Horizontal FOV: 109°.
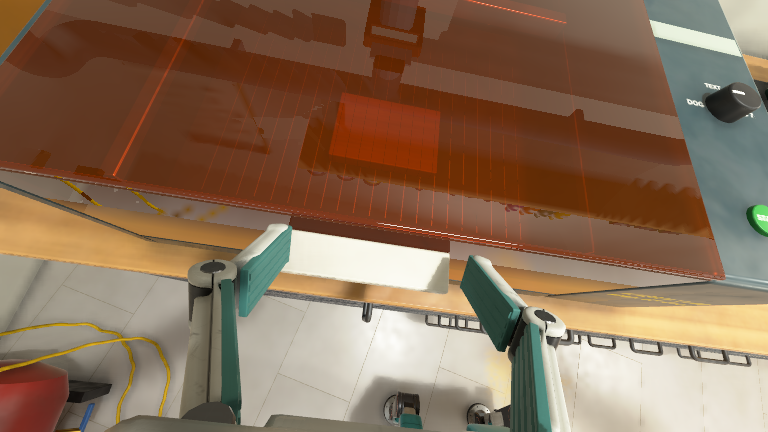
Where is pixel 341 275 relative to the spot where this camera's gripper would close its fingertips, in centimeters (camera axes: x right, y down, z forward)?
(-2.7, 1.1, 2.2)

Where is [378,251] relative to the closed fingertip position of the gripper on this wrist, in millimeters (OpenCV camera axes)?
(-1, -4, 31)

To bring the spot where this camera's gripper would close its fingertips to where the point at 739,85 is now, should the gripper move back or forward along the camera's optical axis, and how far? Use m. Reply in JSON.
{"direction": "forward", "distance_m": 0.073}

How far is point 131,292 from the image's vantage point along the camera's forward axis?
106.2 cm

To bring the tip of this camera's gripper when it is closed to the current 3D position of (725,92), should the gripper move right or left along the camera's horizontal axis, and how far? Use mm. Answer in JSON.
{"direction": "right", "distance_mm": 300}

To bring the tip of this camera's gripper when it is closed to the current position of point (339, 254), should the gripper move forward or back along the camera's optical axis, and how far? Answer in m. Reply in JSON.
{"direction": "forward", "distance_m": 0.026}

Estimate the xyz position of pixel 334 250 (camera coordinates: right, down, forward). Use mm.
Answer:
(-35, 24, 197)

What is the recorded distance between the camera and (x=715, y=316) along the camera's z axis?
0.398 metres

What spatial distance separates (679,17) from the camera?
0.296 m

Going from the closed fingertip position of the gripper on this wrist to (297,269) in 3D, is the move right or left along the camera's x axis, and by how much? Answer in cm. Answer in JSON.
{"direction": "left", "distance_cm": 5.6}

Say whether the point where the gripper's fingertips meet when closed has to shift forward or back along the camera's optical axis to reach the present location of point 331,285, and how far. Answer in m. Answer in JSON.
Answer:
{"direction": "forward", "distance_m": 0.172}

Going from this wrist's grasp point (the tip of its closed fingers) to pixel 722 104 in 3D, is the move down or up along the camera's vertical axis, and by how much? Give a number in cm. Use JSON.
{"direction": "up", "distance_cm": 12.7}

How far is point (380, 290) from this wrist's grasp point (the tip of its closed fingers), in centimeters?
18.9

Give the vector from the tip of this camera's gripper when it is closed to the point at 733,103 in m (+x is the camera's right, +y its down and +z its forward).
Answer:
(0.301, -0.126, 0.069)

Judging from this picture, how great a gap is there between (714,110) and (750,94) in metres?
0.024

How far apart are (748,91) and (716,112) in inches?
1.00

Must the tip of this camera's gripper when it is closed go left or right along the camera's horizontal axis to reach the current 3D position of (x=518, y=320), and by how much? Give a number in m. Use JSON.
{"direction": "right", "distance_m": 0.067}

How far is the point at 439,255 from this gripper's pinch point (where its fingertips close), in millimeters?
56

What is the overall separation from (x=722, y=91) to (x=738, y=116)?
1.01 inches

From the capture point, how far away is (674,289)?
23.3 cm
